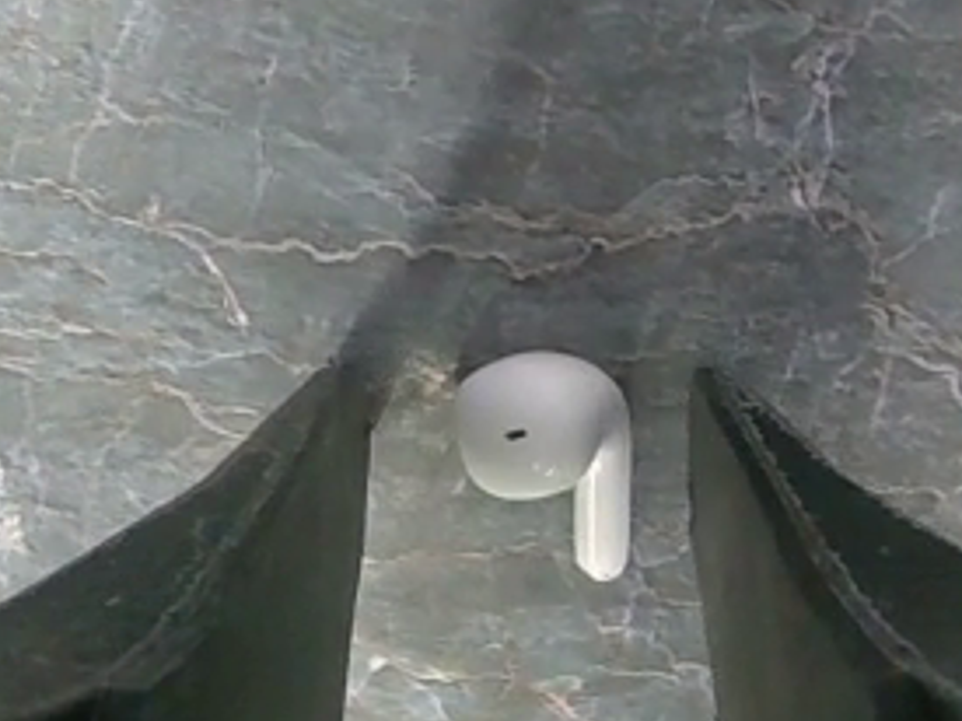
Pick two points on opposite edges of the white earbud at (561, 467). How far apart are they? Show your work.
True size ≈ 1.8 cm
Edge pixels: (467, 467), (631, 467)
Size in the image = 631 - 467 = 164 px
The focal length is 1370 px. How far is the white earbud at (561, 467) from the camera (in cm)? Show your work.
Distance = focal length · true size / size in the image = 1370 · 1.8 / 164 = 15.0 cm
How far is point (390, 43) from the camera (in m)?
0.136
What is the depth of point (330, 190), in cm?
14.2
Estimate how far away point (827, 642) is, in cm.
7.8
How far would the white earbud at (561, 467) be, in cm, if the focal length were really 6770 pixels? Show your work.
Distance = focal length · true size / size in the image = 6770 · 1.8 / 164 = 74.3 cm
